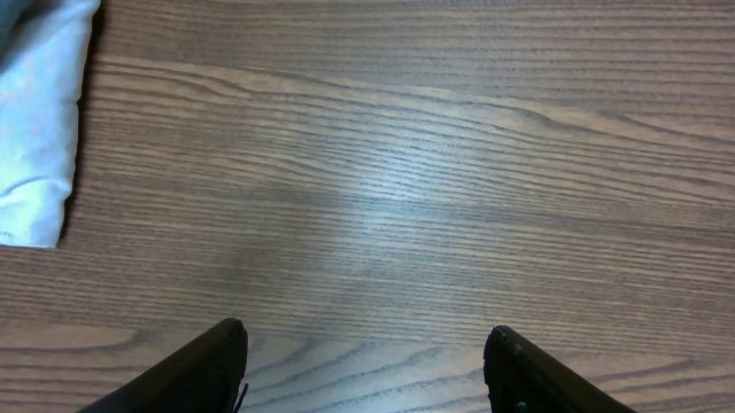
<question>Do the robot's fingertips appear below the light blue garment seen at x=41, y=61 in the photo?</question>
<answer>yes</answer>
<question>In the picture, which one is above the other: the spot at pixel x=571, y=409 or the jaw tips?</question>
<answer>the jaw tips</answer>
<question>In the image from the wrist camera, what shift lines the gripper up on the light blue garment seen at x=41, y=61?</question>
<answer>0.161 m to the left; 0.057 m up</answer>
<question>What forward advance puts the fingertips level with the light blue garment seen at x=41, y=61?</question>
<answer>0.125 m</answer>
